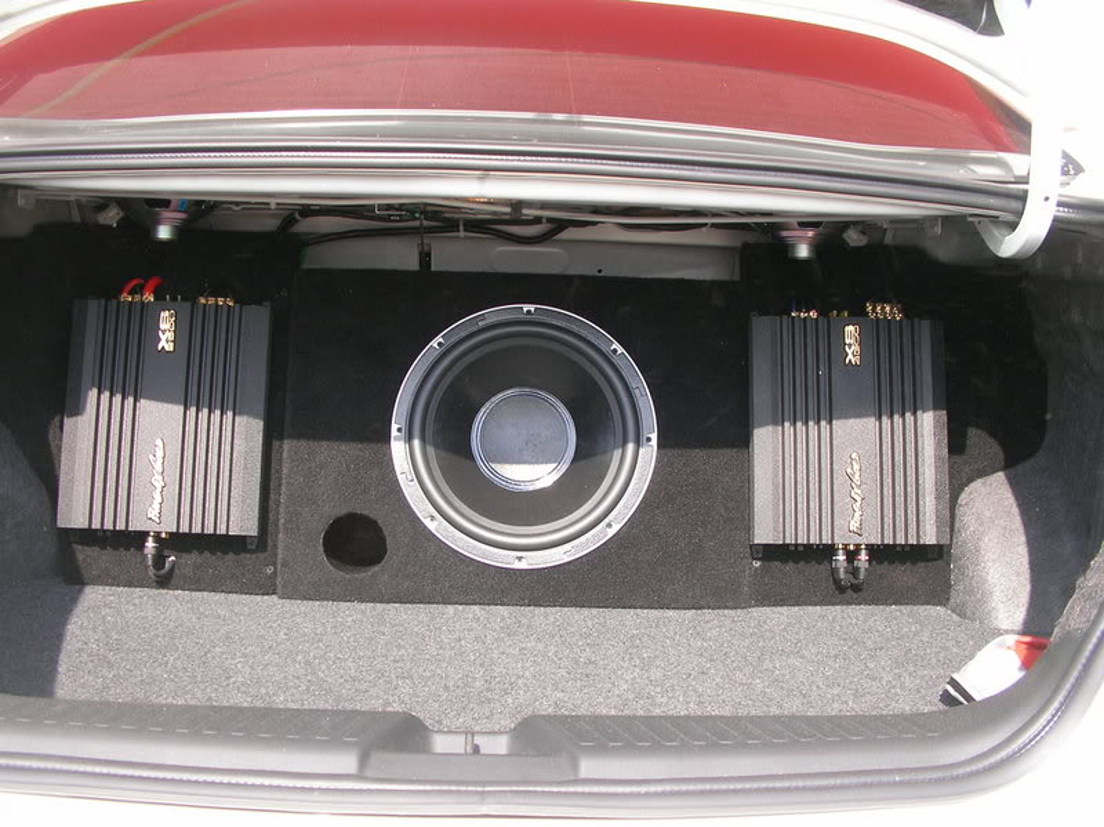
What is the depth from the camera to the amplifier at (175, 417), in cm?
141.6
